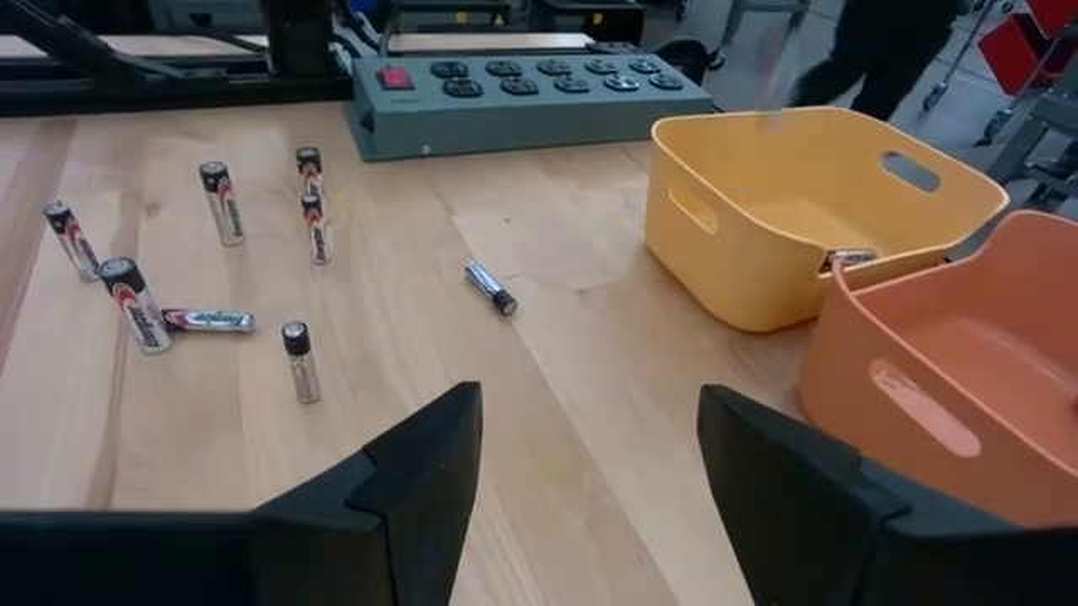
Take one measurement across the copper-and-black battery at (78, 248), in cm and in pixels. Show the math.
Real size ≈ 4.3 cm
Edges: (52, 203), (96, 278)
Apparent size = √((96 − 52)² + (278 − 203)²) = 87 px
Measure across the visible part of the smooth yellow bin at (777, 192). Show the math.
Real size ≈ 21.2 cm
Edges: (645, 229), (1006, 203)
Apparent size = √((1006 − 645)² + (229 − 203)²) = 362 px
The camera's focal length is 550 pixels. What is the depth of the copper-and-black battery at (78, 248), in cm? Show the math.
Depth = focal length × real size ÷ apparent size = 550 × 4.3 ÷ 87 = 27.2 cm
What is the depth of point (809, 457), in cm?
7.3
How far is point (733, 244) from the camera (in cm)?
28.6
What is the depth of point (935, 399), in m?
0.201
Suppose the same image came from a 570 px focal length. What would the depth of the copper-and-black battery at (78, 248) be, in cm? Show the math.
Depth = focal length × real size ÷ apparent size = 570 × 4.3 ÷ 87 = 28.2 cm
